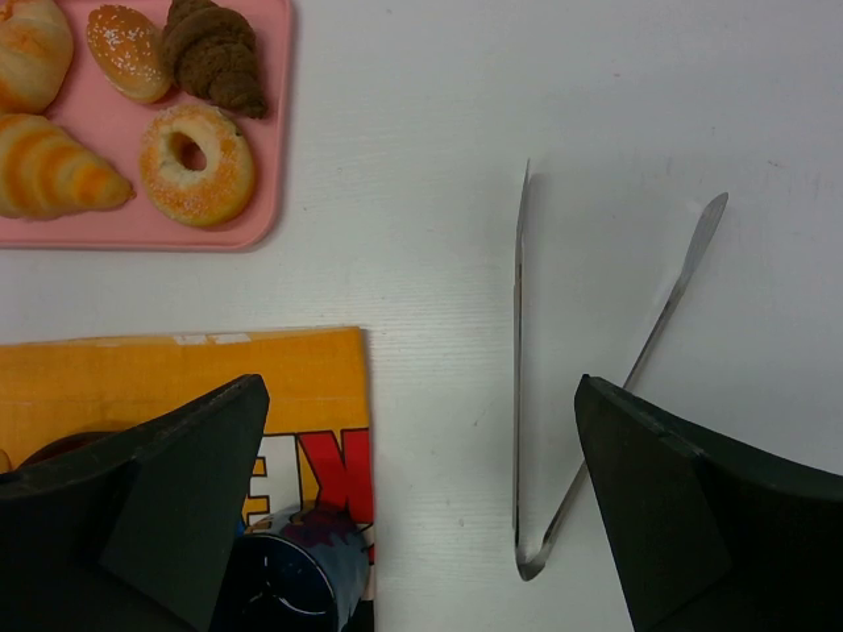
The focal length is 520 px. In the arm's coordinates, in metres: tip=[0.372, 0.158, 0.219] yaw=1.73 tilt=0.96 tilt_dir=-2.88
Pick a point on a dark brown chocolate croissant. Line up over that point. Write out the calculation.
Dark brown chocolate croissant: at (208, 40)
Where the gripper would land: (469, 374)
Gap right in the image ≈ -0.178 m
Gap up in the image ≈ 0.239 m
Image right, in the arm's axes = (cos(yaw), sin(yaw)) = (cos(1.73), sin(1.73)) = (-0.159, 0.987)
Image up, in the arm's axes = (-sin(yaw), cos(yaw)) = (-0.987, -0.159)
Move = gap right * image right + gap up * image up = -0.178 * (-0.159, 0.987) + 0.239 * (-0.987, -0.159) = (-0.208, -0.214) m
New position = tip + move = (0.372, 0.158) + (-0.208, -0.214) = (0.164, -0.056) m
Distance to move = sqrt((-0.208)^2 + (-0.214)^2) = 0.298 m
Already lined up (within 0.02 m)? 0.298 >= 0.02, so no
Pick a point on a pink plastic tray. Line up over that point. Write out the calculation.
Pink plastic tray: at (107, 121)
Where the gripper would land: (469, 374)
Gap right in the image ≈ -0.294 m
Gap up in the image ≈ 0.209 m
Image right, in the arm's axes = (cos(yaw), sin(yaw)) = (cos(1.73), sin(1.73)) = (-0.159, 0.987)
Image up, in the arm's axes = (-sin(yaw), cos(yaw)) = (-0.987, -0.159)
Move = gap right * image right + gap up * image up = -0.294 * (-0.159, 0.987) + 0.209 * (-0.987, -0.159) = (-0.160, -0.323) m
New position = tip + move = (0.372, 0.158) + (-0.160, -0.323) = (0.212, -0.165) m
Distance to move = sqrt((-0.160)^2 + (-0.323)^2) = 0.360 m
Already lined up (within 0.02 m)? 0.360 >= 0.02, so no
